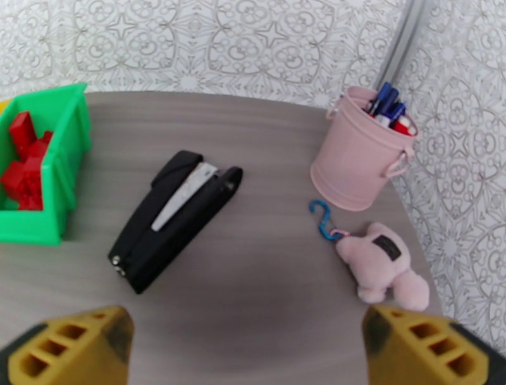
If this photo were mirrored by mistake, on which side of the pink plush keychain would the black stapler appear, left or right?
right
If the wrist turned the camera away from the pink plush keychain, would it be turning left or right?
left
